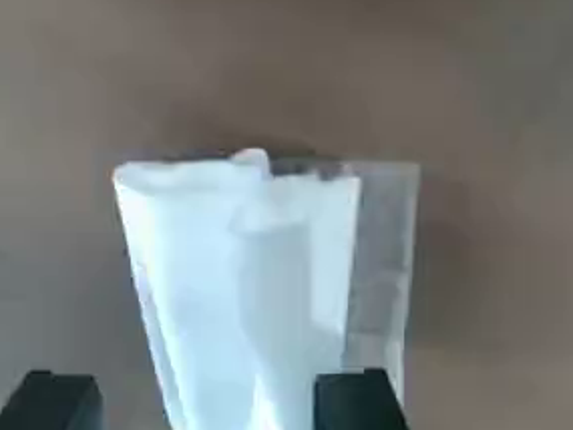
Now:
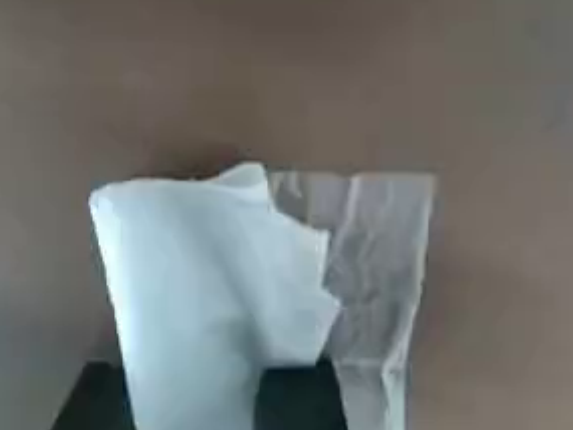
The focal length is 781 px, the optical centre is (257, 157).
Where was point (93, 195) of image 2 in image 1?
[117, 172]
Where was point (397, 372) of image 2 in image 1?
[395, 341]
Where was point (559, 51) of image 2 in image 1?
[529, 49]
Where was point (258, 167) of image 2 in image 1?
[262, 154]
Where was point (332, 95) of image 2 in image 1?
[324, 88]
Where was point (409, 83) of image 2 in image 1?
[392, 78]
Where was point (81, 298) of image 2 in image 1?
[109, 267]
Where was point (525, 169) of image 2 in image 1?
[503, 158]
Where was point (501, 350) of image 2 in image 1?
[489, 327]
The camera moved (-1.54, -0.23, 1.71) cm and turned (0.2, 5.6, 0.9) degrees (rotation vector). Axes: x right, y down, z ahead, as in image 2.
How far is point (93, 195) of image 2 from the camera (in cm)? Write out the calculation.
Match in image 1: (117, 172)
Lens distortion: small
Corrected for the turn = (117, 172) rotated by (-0.2, -5.6, -0.9) degrees = (37, 178)
Parallax in x = 37 - 93 = -56 px
Pixels from centre = 37 - 257 = -220 px
Depth = (focal length × move right - pixels from centre × move ahead) / parallax = (781 × (-1.54) - (-220) × 1.71) / (-56) = (-1202.74 - (-376.2)) / (-56) = -826.54 / (-56) = 14.8 cm
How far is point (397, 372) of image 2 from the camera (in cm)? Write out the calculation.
Match in image 1: (395, 341)
Lens distortion: small
Corrected for the turn = (395, 341) rotated by (-0.2, -5.6, -0.9) degrees = (320, 340)
Parallax in x = 320 - 397 = -77 px
Pixels from centre = 320 - 257 = 63 px
Depth = (focal length × move right - pixels from centre × move ahead) / parallax = (781 × (-1.54) - 63 × 1.71) / (-77) = (-1202.74 - 107.73) / (-77) = -1310.47 / (-77) = 17.0 cm
